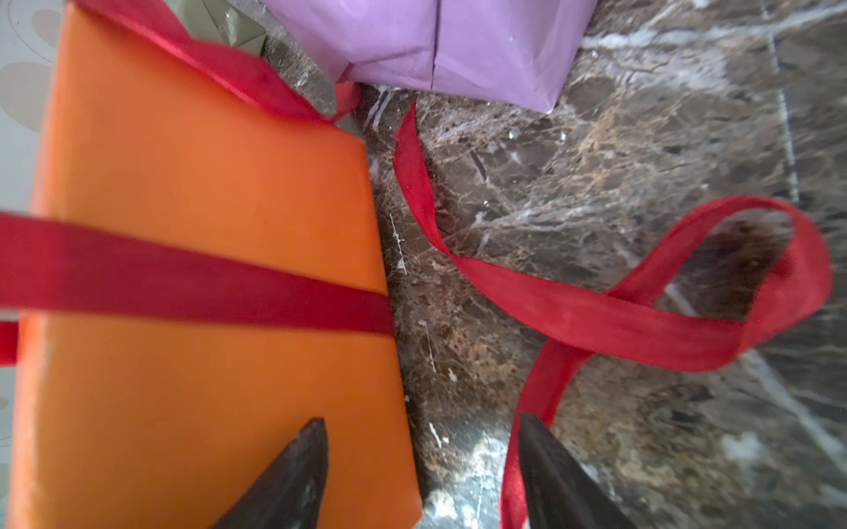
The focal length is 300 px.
<question>Direction check: does moving the red ribbon seen at x=613, y=324 to the orange gift box seen at x=160, y=410 mean going left or right in the image?</question>
<answer>Left</answer>
<question>As the frame is displayed, does the orange gift box seen at x=160, y=410 sit down or up from the red ribbon seen at x=613, y=324?</question>
<answer>Down</answer>
